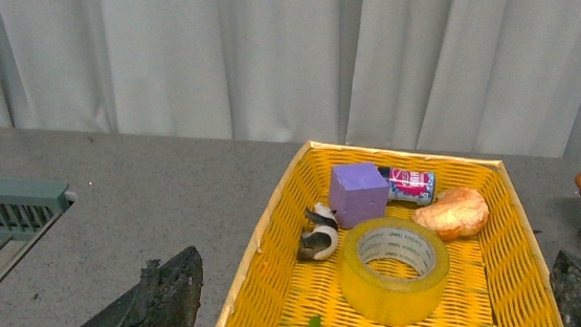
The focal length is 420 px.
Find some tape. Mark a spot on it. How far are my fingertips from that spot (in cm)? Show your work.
Where the fingertips would meet: at (376, 262), depth ≈ 10.2 cm
Tape: at (387, 300), depth ≈ 39.7 cm
Forward = object depth − fingertip depth = 39.7 − 10.2 = 29.5 cm
Right of the fingertips ≈ 4.0 cm
Down from the fingertips ≈ 9.0 cm
Distance = √(forward² + right² + down²) = √(29.5² + 4.0² + 9.0²) = 31.1 cm
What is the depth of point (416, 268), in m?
0.478
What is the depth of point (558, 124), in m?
0.714
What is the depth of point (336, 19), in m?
0.618
